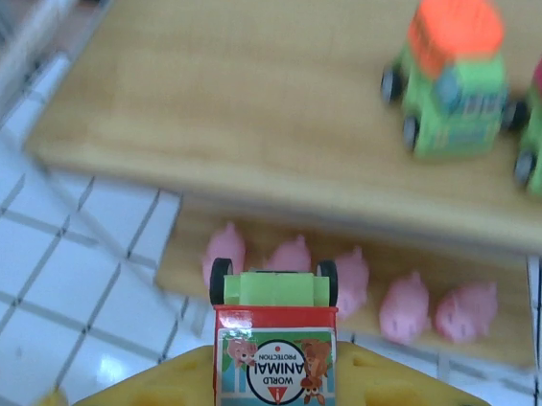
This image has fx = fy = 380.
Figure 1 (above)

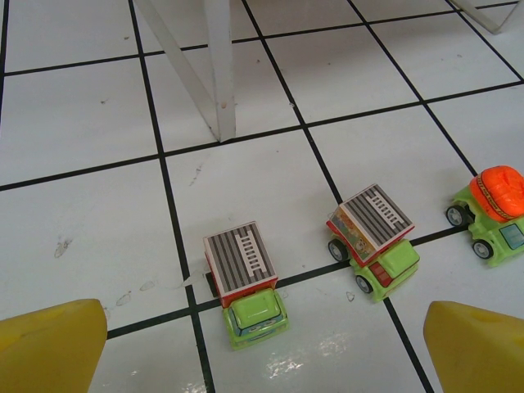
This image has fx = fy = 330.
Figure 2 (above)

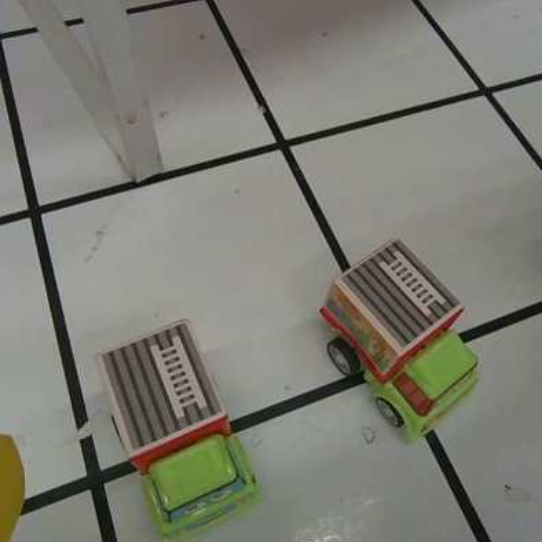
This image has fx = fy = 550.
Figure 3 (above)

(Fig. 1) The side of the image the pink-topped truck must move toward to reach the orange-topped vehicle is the left.
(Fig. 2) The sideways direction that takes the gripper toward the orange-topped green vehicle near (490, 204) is right.
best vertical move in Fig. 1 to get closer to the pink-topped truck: up
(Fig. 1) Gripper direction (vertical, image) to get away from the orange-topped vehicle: down.
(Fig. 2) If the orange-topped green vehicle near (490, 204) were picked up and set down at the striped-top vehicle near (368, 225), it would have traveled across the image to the left.
